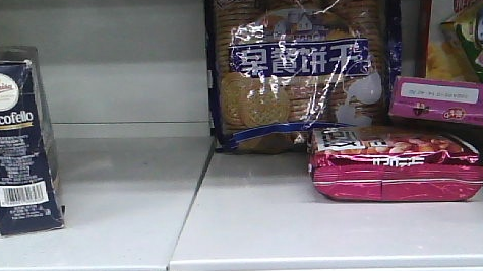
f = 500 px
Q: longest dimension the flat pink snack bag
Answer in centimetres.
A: I make the flat pink snack bag about 11.9 centimeters.
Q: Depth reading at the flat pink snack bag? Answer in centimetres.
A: The depth is 36.2 centimeters.
